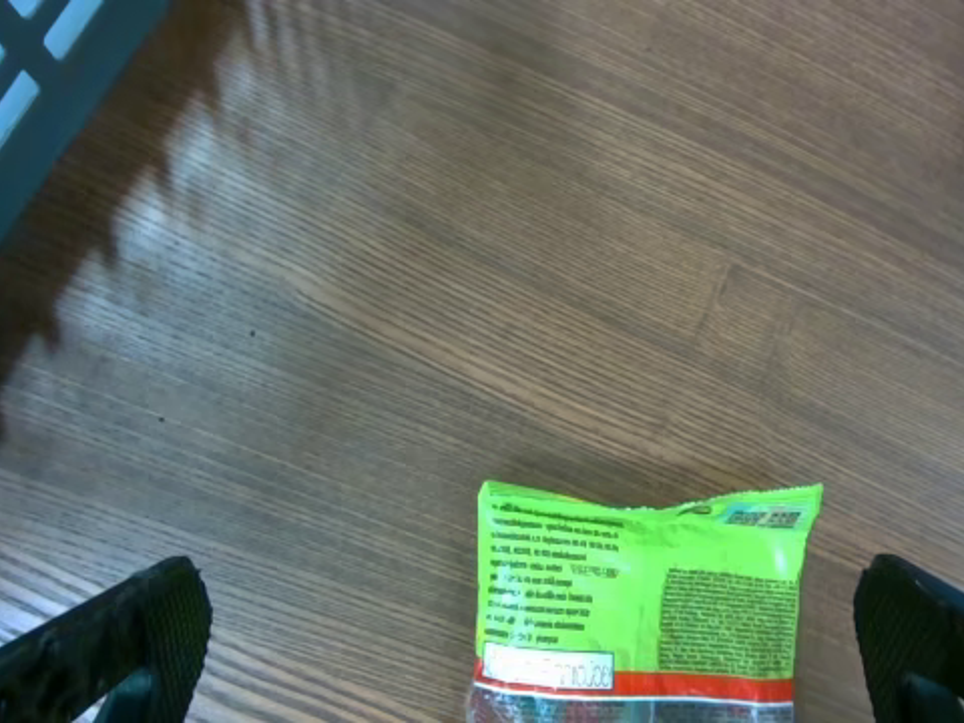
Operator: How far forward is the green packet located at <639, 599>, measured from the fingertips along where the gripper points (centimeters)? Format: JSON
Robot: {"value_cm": 10.7}
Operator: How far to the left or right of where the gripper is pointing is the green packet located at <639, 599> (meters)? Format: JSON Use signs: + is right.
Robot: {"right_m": 0.038}
